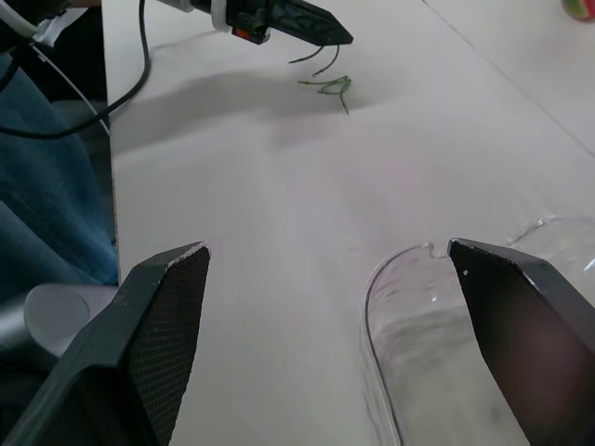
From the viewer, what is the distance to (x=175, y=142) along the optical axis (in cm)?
33.3

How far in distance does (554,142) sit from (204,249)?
342 mm

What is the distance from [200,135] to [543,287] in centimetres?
31.6

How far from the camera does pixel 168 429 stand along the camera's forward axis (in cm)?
7.0

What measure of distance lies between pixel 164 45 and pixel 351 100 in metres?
0.231

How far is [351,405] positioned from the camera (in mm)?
206

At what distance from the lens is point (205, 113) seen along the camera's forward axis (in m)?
0.350

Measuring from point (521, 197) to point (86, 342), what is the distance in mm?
310

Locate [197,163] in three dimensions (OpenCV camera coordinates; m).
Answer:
(-0.089, -0.053, 0.319)

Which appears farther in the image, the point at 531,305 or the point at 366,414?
the point at 366,414

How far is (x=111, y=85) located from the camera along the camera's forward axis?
376 millimetres

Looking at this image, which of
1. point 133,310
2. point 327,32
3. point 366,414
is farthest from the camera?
point 327,32

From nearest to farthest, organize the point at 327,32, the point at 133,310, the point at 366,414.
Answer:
the point at 133,310 < the point at 366,414 < the point at 327,32

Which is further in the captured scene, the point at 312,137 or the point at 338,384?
the point at 312,137

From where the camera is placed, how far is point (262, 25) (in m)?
0.318

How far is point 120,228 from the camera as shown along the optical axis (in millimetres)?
286

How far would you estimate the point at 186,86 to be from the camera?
37.2 centimetres

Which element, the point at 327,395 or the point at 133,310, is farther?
the point at 327,395

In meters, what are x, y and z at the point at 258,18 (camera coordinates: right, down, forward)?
(-0.034, -0.177, 0.310)

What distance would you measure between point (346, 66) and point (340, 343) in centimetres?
28.6

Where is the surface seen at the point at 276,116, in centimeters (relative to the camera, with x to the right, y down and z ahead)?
(-2.1, -10.1, 34.3)

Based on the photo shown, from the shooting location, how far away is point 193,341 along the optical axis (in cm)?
8.6

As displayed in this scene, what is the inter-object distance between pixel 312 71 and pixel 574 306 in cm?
35.8
